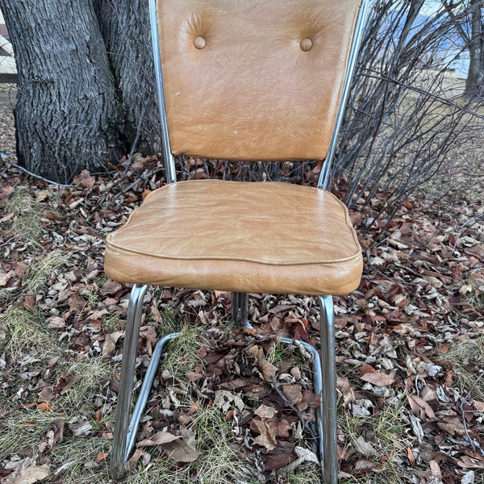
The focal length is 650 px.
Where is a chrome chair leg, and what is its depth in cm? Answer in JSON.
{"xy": [127, 380], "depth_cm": 114.0}
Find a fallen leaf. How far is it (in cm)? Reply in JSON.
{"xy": [159, 439], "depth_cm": 129.0}
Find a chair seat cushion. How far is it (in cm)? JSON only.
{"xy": [238, 240], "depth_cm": 107.2}
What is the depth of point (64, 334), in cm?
156.3
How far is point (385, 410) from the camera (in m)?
1.36
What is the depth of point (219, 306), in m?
1.67
